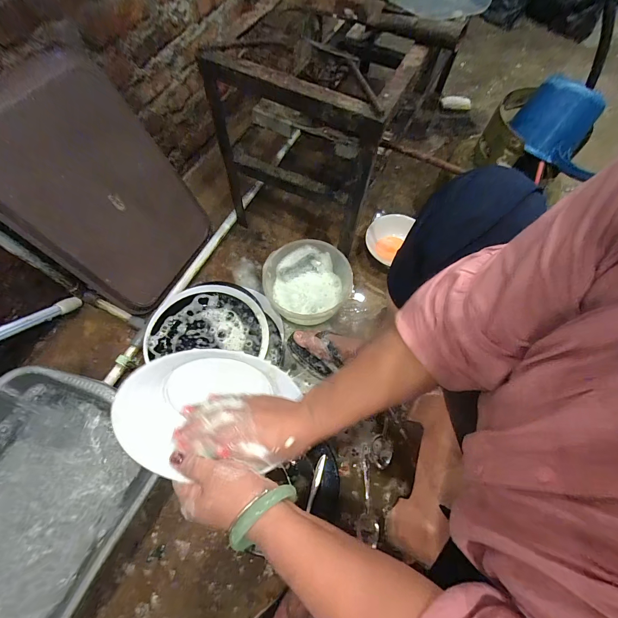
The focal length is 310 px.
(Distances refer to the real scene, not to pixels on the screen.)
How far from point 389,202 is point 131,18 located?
2.221ft

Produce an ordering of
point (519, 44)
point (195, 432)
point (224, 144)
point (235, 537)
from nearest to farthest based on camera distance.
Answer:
point (235, 537), point (195, 432), point (224, 144), point (519, 44)

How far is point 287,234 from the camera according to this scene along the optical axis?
0.85 m

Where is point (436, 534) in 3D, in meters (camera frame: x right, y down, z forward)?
(0.175, 0.309, 0.429)

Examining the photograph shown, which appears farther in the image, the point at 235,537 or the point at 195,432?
the point at 195,432

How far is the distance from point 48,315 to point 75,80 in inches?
17.52

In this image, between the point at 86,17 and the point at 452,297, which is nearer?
the point at 452,297

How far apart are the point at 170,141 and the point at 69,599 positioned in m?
0.92

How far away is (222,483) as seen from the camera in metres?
0.29

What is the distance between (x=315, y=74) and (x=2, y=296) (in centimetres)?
72.2

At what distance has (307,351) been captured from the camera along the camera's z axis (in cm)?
64.1

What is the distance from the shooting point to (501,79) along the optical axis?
1.00 metres

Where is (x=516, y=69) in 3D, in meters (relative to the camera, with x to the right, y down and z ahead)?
(0.676, -0.780, 1.018)

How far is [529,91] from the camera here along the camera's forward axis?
60.6 centimetres

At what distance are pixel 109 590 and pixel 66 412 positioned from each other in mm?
305

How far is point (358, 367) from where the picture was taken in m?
0.35

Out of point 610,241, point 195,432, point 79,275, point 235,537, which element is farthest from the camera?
point 79,275

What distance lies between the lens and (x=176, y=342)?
64.5cm

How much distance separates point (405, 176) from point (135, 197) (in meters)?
0.70

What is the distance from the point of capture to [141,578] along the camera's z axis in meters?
0.53

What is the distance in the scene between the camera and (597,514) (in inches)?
6.60

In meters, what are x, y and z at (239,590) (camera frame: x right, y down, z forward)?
(-0.118, 0.478, 0.531)

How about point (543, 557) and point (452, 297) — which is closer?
point (543, 557)
